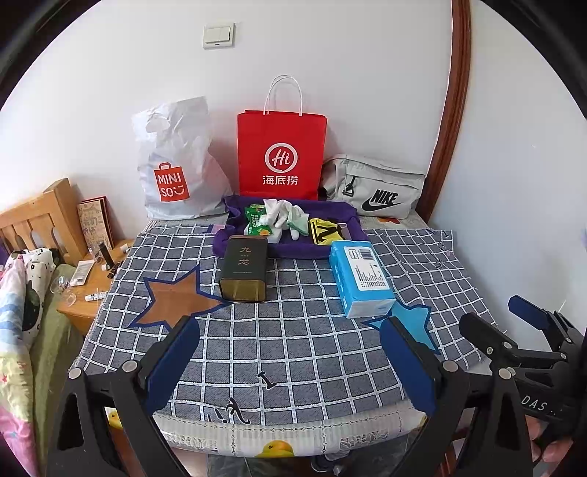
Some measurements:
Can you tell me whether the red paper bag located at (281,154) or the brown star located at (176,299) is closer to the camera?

the brown star

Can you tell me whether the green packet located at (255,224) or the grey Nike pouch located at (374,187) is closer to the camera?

the green packet

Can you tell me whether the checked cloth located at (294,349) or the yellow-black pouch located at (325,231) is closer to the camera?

the checked cloth

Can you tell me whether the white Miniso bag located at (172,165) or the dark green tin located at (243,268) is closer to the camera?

the dark green tin

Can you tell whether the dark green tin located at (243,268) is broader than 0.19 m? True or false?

false

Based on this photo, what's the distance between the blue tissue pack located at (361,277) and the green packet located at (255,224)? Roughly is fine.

27 cm

